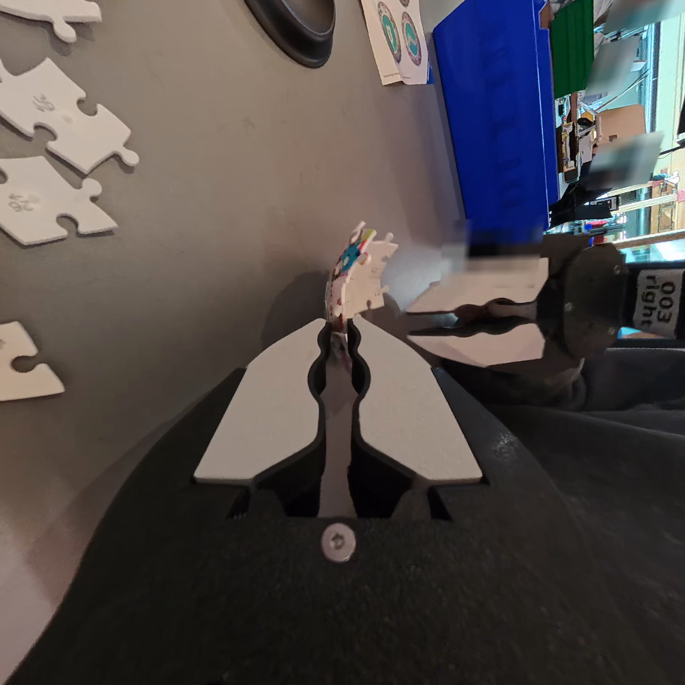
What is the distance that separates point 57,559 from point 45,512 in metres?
0.017

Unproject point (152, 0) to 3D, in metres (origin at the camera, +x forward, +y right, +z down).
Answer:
(0.124, -0.082, -0.148)

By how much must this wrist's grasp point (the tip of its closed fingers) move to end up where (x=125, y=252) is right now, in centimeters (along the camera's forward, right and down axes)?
(-2.8, -8.5, -2.6)

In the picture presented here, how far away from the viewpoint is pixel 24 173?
9.3 centimetres

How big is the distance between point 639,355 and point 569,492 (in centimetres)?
21.7

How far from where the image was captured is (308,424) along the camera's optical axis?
0.075m

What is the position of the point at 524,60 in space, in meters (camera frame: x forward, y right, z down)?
(0.316, 0.201, -0.310)

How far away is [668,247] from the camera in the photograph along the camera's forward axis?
4.423 m

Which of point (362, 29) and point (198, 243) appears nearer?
point (198, 243)

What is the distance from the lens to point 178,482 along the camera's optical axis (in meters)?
0.062

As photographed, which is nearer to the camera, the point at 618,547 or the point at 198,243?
the point at 198,243

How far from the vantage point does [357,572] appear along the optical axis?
45 mm

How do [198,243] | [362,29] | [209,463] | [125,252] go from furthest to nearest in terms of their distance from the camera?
[362,29], [198,243], [125,252], [209,463]

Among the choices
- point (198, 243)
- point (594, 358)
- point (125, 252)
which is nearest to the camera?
point (125, 252)

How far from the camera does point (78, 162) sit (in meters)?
0.102

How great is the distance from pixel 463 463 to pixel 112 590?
0.069 meters

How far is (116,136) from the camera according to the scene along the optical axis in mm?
111

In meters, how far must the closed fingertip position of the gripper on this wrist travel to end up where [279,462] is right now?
0.087

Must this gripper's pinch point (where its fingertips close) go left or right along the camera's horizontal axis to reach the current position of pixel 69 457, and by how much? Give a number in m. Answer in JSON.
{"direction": "left", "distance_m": 0.095}

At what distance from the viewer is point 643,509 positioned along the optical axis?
214 millimetres

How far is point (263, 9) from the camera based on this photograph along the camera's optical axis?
0.529 ft

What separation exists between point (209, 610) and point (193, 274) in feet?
0.417

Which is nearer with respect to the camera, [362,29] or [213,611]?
[213,611]

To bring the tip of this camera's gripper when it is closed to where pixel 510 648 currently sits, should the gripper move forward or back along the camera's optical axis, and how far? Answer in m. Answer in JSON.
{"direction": "back", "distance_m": 0.105}

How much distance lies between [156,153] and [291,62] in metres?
0.123

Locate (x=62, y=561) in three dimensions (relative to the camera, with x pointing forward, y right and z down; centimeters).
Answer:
(9.9, -9.7, 7.6)

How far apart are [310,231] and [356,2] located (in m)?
0.214
